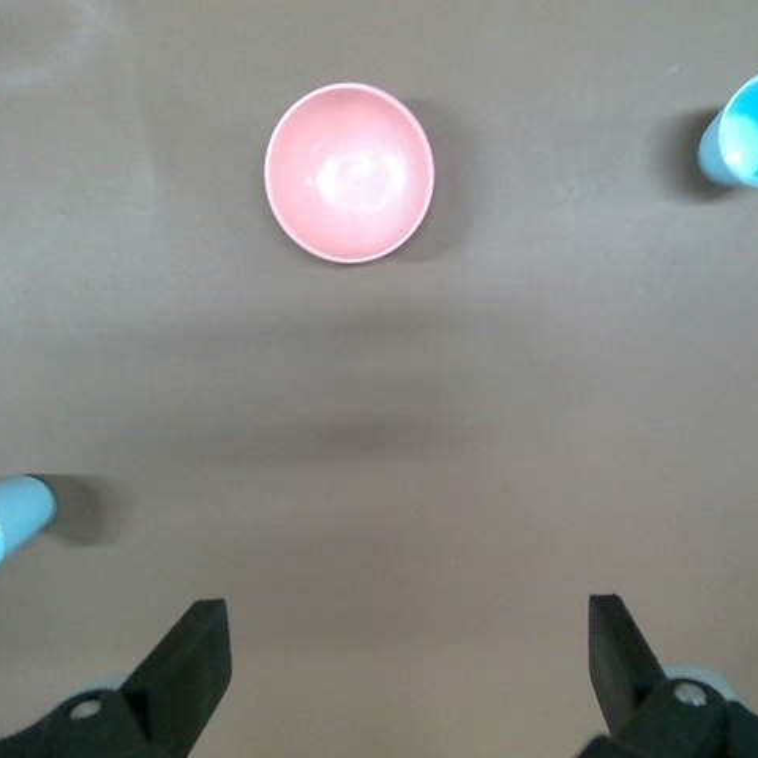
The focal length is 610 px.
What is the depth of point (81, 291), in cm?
56.6
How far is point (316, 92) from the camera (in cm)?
47.1
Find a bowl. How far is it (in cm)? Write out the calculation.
Pixel: (348, 153)
Endpoints: (288, 112), (410, 234)
Size in the image = sqrt((410 - 288)**2 + (234 - 112)**2) = 173 px
Real size ~ 13.4 cm
Depth = focal length * real size / size in the image = 610 * 13.4 / 173 = 47.2 cm
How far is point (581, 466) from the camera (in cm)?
56.2
